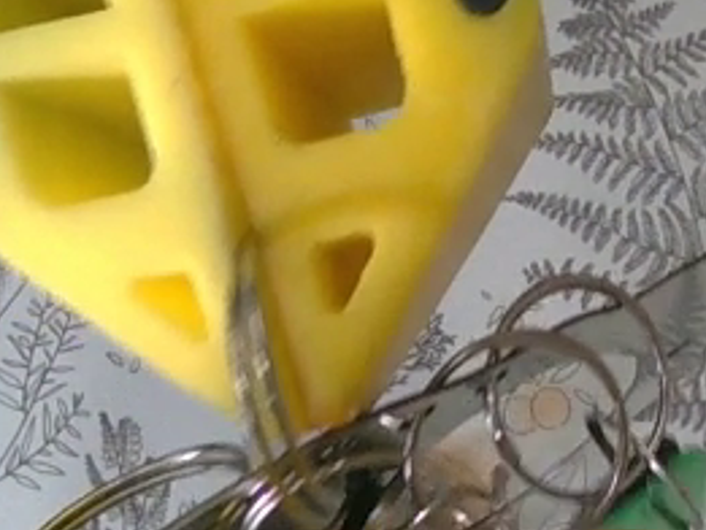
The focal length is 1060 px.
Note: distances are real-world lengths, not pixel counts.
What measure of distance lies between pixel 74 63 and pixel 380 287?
0.091 ft

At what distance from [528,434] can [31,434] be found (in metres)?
0.124

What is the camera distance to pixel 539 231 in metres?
0.285

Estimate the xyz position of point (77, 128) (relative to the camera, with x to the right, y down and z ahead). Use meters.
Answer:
(-0.022, -0.011, 0.086)

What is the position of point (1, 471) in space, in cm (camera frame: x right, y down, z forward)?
(-8.5, 5.0, 27.1)

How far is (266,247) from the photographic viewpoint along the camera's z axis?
81 millimetres

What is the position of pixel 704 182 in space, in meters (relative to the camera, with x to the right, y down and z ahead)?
(0.099, -0.023, 0.287)

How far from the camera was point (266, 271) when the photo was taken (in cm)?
8.2

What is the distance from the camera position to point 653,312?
0.875 feet

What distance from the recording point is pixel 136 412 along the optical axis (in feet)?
0.901

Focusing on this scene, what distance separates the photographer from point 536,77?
7.8cm

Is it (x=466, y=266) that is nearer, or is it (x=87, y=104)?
(x=87, y=104)

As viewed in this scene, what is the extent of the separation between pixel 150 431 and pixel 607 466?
114mm

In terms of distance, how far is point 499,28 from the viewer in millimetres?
74

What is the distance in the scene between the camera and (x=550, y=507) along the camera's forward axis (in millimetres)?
257

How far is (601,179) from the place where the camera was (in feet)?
0.950

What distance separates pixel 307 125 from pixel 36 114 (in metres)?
0.021
